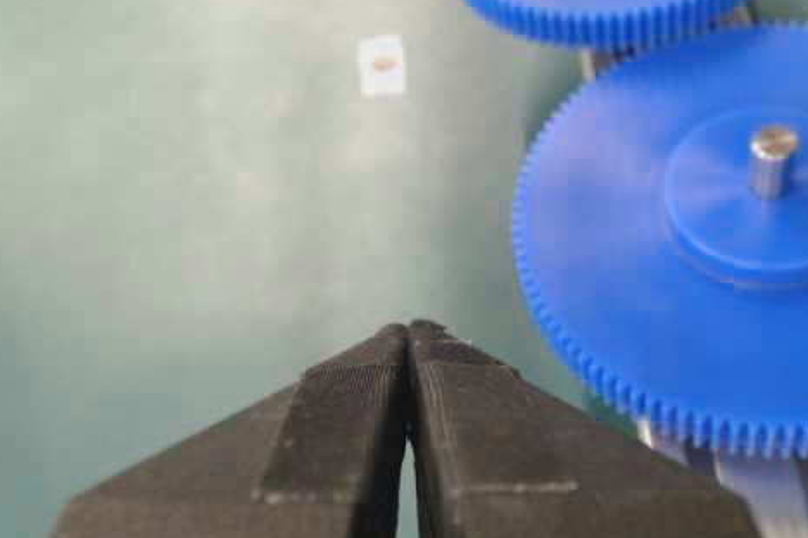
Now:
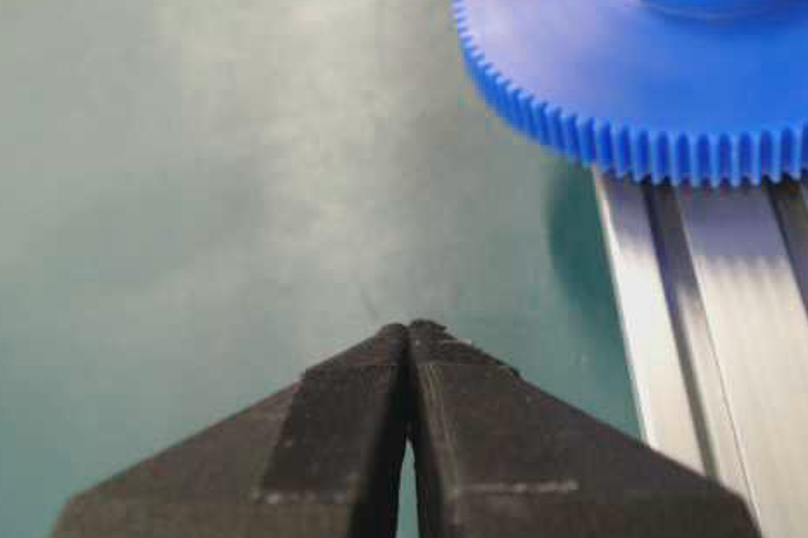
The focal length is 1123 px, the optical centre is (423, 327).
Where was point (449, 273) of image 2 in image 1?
hidden
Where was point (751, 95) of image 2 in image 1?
[785, 382]
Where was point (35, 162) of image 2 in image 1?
[94, 298]
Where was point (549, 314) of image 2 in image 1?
hidden
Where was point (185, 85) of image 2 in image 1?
[236, 224]
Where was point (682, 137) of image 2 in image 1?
[723, 420]
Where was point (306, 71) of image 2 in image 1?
[353, 222]
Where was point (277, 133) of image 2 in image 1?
[327, 292]
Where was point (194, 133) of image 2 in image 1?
[247, 282]
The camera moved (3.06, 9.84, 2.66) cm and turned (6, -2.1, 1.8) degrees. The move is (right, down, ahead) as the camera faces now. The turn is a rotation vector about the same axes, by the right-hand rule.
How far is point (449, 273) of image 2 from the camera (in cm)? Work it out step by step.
Match in image 1: hidden, so can't triangulate
Depth by eye ≈ 32.9 cm
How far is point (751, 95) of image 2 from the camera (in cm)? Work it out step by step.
Match in image 1: (785, 382)
Lens distortion: small
With the camera's turn undone = (785, 382) rotated by (-6, 2.1, -1.8) degrees = (838, 490)
Disparity in y = 490 − 95 = 395 px
Pixels from centre = 490 − 327 = 163 px
Depth = (focal length × move down − pixels from centre × move ahead) ÷ disparity = (1123 × 9.84 − 163 × 2.66) ÷ 395 = (11050.32 − 433.58) ÷ 395 = 10616.74 ÷ 395 = 26.9 cm
